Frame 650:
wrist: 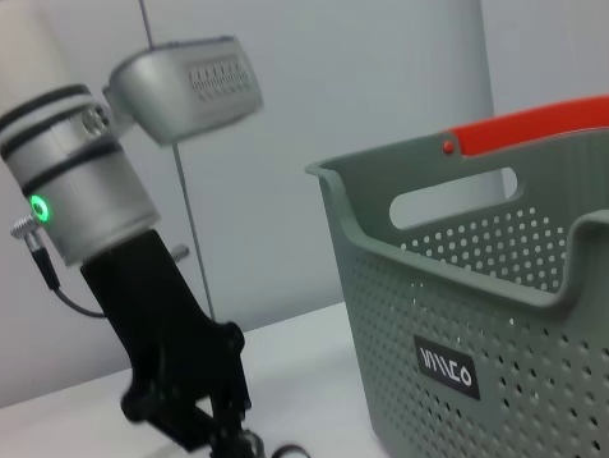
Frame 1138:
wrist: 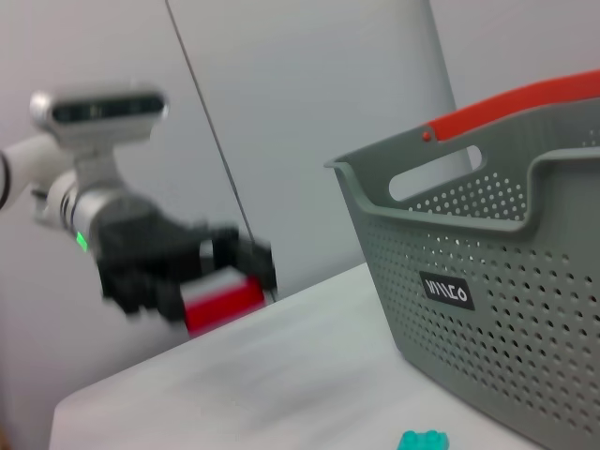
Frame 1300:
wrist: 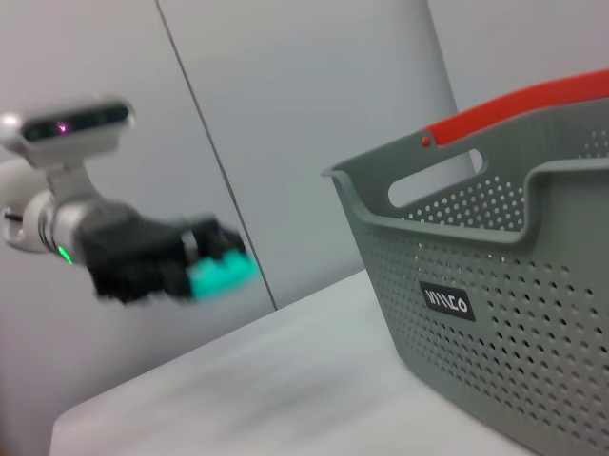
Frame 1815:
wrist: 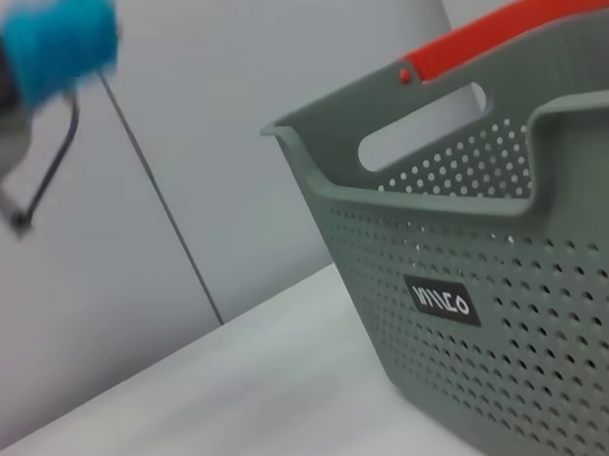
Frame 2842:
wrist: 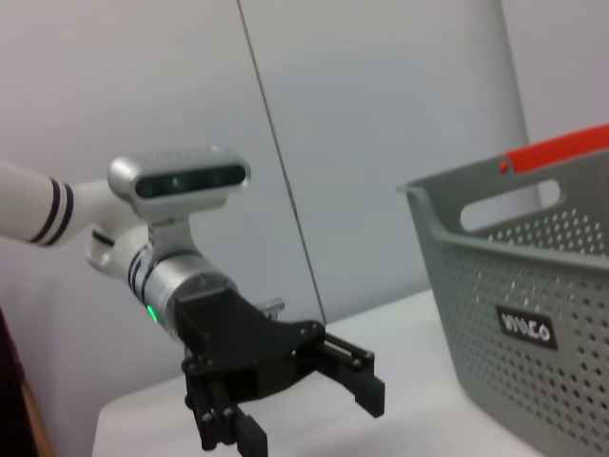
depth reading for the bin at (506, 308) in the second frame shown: 13 in
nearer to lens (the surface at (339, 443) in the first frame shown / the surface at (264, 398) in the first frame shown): the surface at (339, 443) in the first frame shown
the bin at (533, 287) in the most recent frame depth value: 14 in
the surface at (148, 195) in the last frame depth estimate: 16 in
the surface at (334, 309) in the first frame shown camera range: 33 in
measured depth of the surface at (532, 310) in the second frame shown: 12 in
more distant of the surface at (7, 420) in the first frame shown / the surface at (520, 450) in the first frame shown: the surface at (7, 420) in the first frame shown
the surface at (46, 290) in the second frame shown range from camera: 30 in
